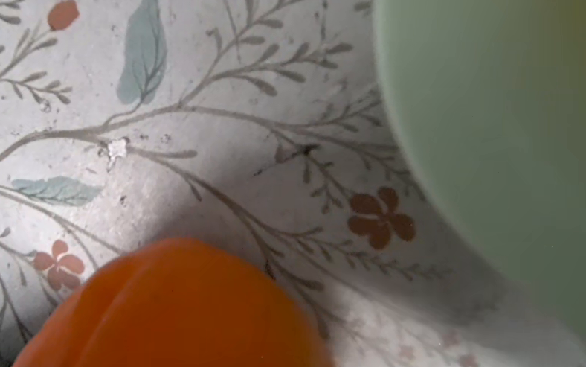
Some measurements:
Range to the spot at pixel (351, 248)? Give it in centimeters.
Approximately 12.7 centimeters.
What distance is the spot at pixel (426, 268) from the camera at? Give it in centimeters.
Approximately 12.7 centimeters.
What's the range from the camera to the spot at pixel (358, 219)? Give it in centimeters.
That's 12.5 centimeters.
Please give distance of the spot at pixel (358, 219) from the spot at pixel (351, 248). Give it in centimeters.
roughly 0.7 centimeters
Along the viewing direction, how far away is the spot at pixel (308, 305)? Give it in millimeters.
132 millimeters or so.
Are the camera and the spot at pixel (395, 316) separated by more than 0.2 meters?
nope
